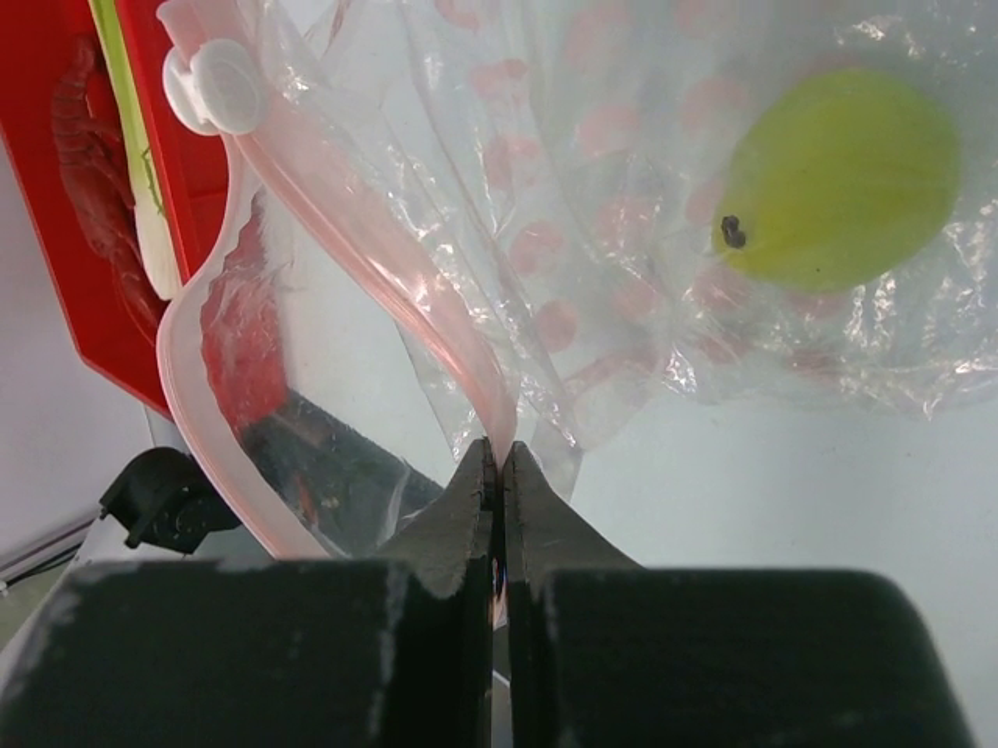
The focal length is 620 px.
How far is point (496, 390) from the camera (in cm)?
14.4
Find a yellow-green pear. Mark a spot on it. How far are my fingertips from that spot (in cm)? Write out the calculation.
Where the fingertips would meet: at (498, 437), depth ≈ 14.9 cm
Yellow-green pear: at (842, 179), depth ≈ 25.0 cm
Ahead = object depth - fingertip depth = 25.0 - 14.9 = 10.1 cm
Right of the fingertips ≈ 14.0 cm
Down from the fingertips ≈ -9.3 cm
Total distance = √(ahead² + right² + down²) = √(10.1² + 14.0² + (-9.3)²) = 19.6 cm
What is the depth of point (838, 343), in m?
0.278
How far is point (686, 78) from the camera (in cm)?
27.8
